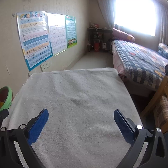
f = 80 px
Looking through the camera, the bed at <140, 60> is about 52.7 centimetres away.
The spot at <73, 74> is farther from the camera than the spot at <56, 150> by 28.1 centimetres.
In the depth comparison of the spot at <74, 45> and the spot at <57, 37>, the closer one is the spot at <57, 37>.
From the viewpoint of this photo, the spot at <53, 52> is 91.3 centimetres away.
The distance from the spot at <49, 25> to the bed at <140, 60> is 99.7 centimetres.
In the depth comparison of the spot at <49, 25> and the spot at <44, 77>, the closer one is the spot at <44, 77>.
